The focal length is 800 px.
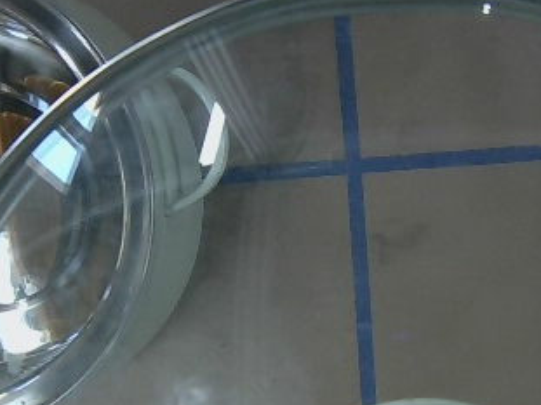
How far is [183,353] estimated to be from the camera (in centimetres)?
48.6

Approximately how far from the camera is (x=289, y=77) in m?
0.478

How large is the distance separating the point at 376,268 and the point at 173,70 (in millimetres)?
315

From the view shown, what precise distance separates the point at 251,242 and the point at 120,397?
0.413ft

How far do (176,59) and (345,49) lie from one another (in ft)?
0.945

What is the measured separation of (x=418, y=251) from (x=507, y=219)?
2.35 inches

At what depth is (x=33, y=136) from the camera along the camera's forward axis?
0.203 m

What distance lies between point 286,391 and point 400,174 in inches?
6.05

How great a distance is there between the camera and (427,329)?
0.504 m

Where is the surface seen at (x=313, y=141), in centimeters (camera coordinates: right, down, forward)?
(2.7, -3.7, 49.5)

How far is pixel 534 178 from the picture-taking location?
49.4 centimetres

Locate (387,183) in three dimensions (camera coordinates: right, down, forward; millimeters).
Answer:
(73, -12, 503)

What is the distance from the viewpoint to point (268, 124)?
48.4cm

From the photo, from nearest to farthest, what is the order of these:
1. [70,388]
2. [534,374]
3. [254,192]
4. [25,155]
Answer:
[25,155], [70,388], [254,192], [534,374]

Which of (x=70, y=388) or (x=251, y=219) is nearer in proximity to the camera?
(x=70, y=388)

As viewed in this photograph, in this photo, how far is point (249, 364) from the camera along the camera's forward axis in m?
0.430

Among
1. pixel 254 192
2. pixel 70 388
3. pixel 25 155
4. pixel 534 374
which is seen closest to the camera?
pixel 25 155

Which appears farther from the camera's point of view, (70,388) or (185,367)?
(185,367)

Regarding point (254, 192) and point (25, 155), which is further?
point (254, 192)

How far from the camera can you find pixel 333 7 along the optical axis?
0.650ft

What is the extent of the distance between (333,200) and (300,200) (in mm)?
21

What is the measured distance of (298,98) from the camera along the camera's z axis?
48.5cm

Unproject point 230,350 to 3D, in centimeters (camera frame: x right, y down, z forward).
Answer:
(-2.1, 7.9, 43.0)
